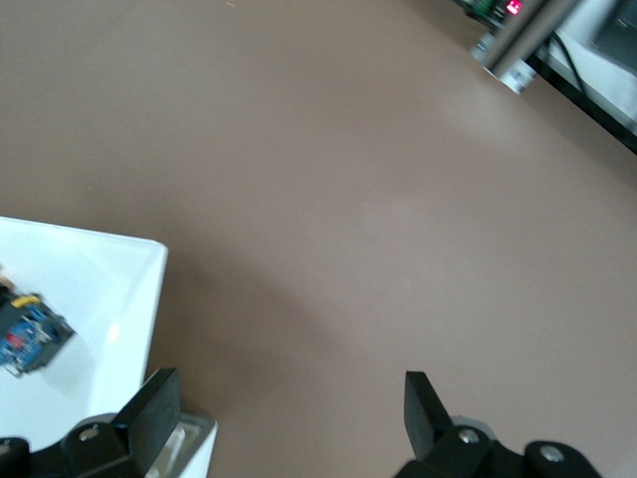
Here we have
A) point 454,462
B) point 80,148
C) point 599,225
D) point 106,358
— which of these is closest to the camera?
point 454,462

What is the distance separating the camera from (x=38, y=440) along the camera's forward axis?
0.279 metres

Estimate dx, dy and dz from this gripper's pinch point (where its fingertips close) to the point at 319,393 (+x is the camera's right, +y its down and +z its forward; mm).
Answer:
(10, 131, 314)

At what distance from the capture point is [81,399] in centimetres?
28.1

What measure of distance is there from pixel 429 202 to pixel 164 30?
420 mm

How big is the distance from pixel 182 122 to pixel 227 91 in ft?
0.237

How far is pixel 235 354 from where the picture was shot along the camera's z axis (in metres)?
0.484

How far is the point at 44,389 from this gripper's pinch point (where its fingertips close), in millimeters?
231

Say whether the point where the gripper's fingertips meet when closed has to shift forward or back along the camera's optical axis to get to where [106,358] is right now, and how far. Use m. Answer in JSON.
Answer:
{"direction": "forward", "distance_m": 0.119}

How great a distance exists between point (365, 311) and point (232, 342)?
0.172 m

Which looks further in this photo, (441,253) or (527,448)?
(441,253)

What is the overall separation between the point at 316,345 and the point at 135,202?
0.974 ft

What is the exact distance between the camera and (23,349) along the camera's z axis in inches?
9.98

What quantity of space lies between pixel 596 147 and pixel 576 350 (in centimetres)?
25.4

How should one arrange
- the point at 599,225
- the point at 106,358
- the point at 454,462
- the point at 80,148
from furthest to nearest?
1. the point at 80,148
2. the point at 599,225
3. the point at 106,358
4. the point at 454,462

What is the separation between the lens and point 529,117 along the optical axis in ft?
1.598

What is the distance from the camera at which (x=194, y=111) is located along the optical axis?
504mm

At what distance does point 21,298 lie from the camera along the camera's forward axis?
0.877ft

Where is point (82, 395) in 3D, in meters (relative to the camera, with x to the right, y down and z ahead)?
(-0.176, 0.115, 0.281)

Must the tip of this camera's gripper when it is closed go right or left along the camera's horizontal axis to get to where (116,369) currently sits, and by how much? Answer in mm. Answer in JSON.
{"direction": "left", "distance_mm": 140}

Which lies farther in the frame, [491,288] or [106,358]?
[491,288]

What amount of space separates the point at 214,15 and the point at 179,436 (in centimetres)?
52.1

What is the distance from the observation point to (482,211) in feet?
1.584

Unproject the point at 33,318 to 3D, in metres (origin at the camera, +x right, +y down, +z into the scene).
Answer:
(-0.197, 0.053, 0.261)

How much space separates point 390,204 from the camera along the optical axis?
488 millimetres

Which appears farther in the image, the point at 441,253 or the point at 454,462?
the point at 441,253

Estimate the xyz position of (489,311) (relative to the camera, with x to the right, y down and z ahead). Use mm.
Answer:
(208, 88, 475)
